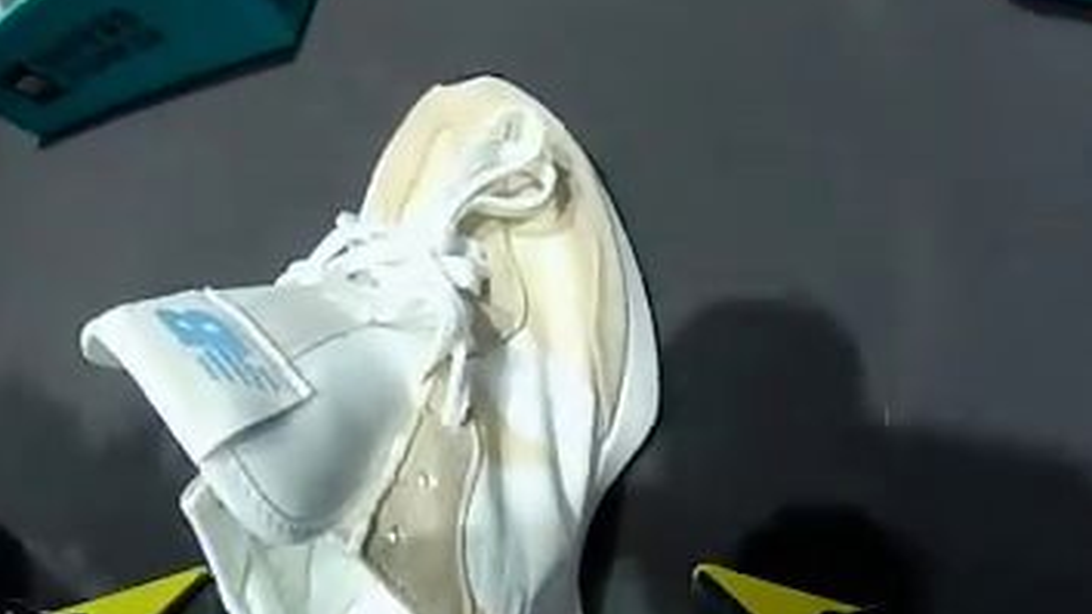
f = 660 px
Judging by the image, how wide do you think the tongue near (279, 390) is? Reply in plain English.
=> About 56mm across.
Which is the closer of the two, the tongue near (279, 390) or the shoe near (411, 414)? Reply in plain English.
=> I'd say the tongue.
